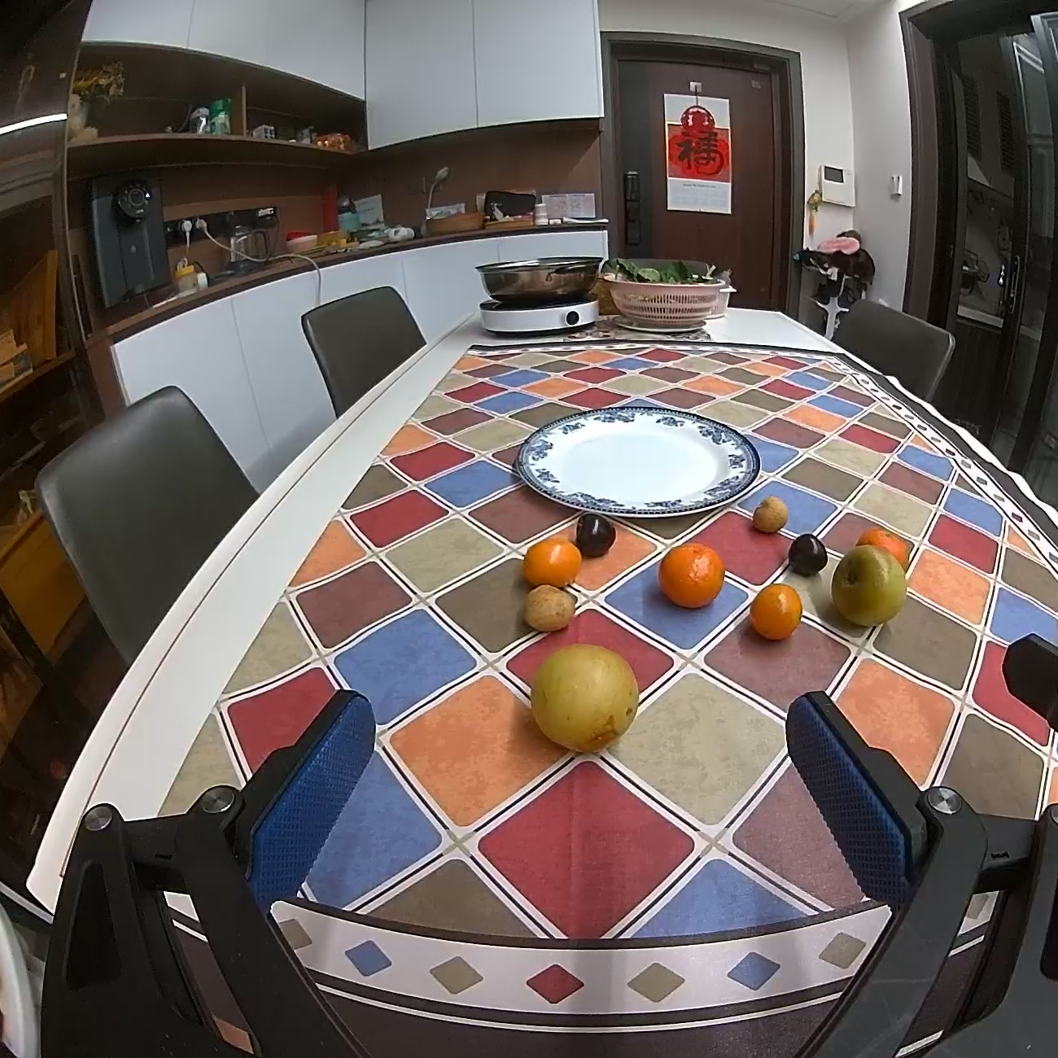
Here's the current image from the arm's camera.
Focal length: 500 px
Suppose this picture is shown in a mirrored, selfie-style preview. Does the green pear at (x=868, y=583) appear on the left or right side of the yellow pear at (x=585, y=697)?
left

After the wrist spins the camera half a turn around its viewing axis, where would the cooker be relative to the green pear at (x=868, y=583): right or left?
right

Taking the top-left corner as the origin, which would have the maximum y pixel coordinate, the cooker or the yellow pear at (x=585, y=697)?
the yellow pear

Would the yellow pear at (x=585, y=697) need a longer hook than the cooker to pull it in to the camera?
no

